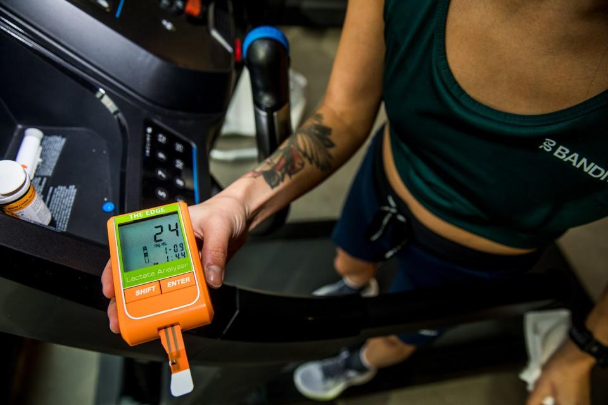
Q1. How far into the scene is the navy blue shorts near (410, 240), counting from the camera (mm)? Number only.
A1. 1072

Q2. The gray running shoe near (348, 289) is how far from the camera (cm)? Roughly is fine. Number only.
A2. 143

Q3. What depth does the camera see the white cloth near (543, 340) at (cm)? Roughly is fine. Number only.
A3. 128

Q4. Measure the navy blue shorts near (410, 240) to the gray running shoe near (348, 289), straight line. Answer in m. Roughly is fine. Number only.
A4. 0.39

